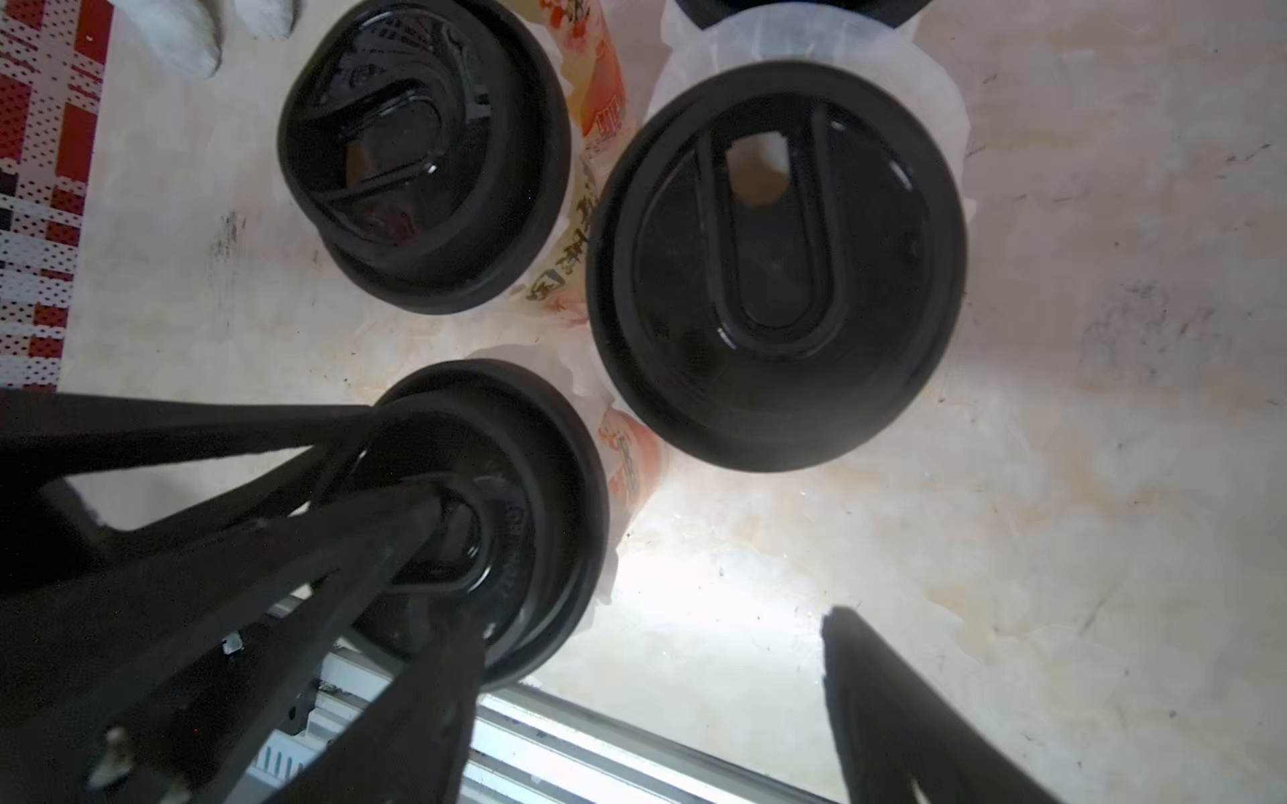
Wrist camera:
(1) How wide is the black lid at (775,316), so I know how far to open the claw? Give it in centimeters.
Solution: Best guess: 8.5 cm.
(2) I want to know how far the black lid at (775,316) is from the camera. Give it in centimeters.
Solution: Looks like 10.2 cm.
